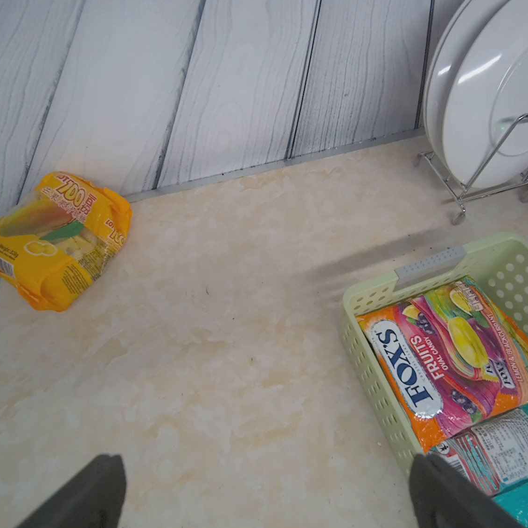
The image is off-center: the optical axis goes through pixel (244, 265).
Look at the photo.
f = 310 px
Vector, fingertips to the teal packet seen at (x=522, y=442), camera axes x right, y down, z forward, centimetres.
(24.3, 8.4, 19.1)
